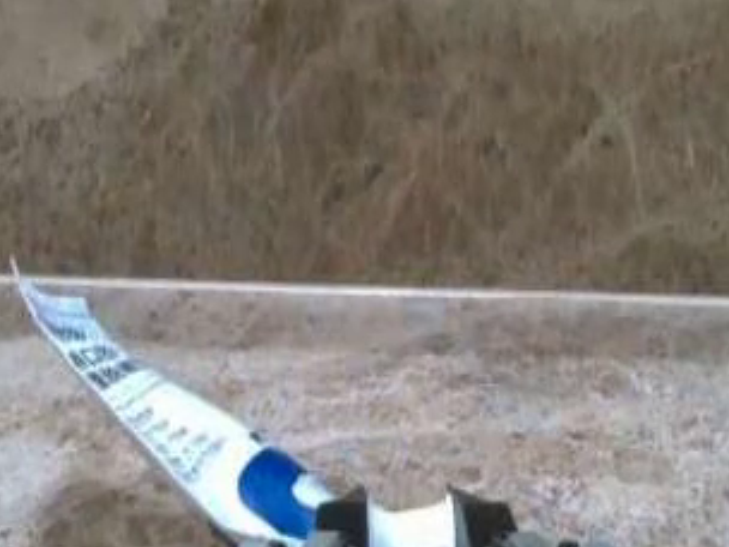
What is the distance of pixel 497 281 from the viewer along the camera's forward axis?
37.5cm

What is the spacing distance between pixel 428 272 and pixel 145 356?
0.134 metres

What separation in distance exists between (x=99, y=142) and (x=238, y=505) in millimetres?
191

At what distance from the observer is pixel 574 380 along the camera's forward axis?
12.89 inches

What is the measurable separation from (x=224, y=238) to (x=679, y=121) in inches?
8.50

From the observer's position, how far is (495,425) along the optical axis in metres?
0.306

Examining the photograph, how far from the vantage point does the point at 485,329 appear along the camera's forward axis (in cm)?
35.4

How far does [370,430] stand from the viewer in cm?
30.3

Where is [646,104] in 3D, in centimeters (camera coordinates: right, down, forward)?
(12.7, -5.7, 34.8)

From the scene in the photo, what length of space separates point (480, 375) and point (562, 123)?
0.314 feet

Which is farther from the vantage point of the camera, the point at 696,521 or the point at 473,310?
the point at 473,310

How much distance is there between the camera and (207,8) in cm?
35.3

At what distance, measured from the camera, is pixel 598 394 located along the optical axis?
1.049ft

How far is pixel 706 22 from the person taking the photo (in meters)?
0.336

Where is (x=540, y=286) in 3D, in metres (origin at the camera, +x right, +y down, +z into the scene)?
(0.085, 0.004, 0.373)

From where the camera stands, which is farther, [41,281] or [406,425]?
[41,281]

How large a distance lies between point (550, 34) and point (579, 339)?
0.337ft

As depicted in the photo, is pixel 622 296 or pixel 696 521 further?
pixel 622 296

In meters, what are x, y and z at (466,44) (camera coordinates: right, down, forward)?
(0.046, -0.077, 0.347)

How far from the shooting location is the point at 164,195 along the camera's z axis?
1.234 feet

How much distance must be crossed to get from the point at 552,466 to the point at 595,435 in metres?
0.026
